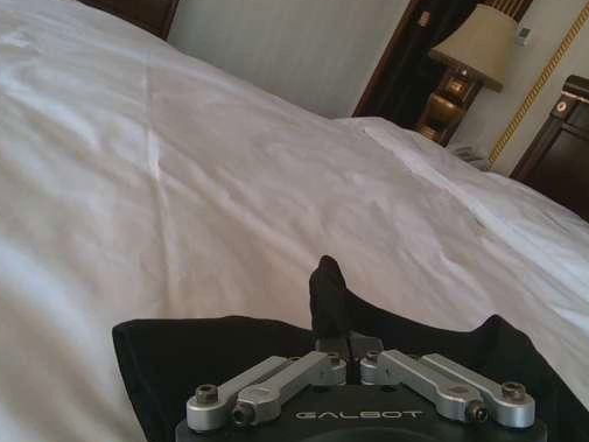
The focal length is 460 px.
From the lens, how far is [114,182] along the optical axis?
17.40 inches

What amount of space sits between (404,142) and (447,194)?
396mm

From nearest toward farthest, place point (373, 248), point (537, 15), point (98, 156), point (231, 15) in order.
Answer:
1. point (98, 156)
2. point (373, 248)
3. point (537, 15)
4. point (231, 15)

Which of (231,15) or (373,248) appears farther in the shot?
(231,15)

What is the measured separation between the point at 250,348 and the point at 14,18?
33.06 inches

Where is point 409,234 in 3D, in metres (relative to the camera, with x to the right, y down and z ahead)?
(0.180, 0.022, 0.704)

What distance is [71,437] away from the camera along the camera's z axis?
0.21 meters

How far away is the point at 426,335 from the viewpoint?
0.31m

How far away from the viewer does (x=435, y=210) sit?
0.91m

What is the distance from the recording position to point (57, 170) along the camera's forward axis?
1.392ft

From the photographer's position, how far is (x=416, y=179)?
1.19m

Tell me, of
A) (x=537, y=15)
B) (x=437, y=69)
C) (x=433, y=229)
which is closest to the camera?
(x=433, y=229)

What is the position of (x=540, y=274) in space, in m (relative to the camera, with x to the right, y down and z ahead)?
(0.477, 0.104, 0.856)

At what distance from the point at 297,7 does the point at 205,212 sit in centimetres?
313.8

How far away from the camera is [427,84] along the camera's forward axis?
11.679ft

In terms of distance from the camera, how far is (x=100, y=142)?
51.6cm

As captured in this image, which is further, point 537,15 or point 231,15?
point 231,15

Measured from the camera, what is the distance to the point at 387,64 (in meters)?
3.48

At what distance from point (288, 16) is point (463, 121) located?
4.772ft

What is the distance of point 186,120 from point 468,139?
220.7 cm

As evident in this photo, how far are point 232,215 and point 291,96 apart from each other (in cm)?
314.6

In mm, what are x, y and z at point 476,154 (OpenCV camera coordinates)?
(910, -332, 2253)

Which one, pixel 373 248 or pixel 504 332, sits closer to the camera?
pixel 504 332
